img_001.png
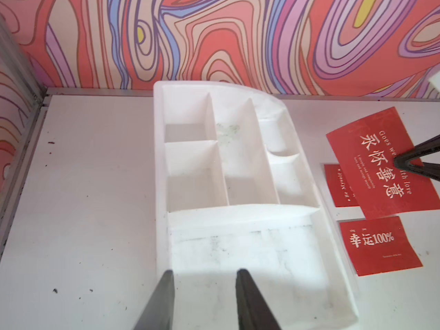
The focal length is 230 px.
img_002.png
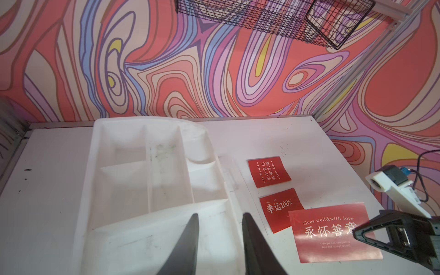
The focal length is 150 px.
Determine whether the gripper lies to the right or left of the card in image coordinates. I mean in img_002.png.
Left
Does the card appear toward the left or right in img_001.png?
Right
